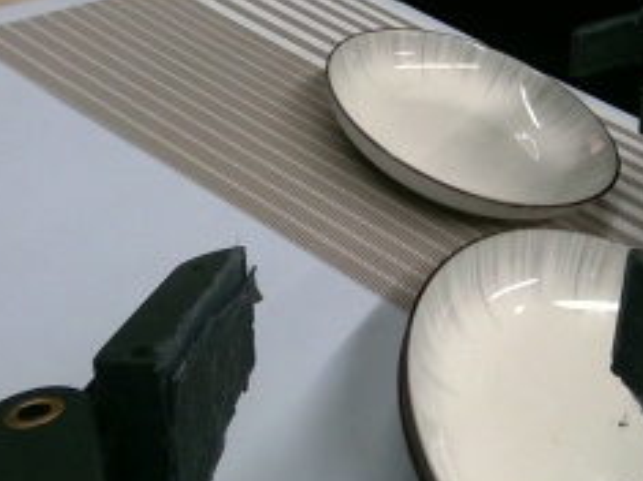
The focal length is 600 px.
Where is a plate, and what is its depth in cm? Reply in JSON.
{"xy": [469, 124], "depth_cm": 39.9}
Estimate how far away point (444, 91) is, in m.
0.410
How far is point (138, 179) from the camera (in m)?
0.274
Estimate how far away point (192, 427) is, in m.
0.075
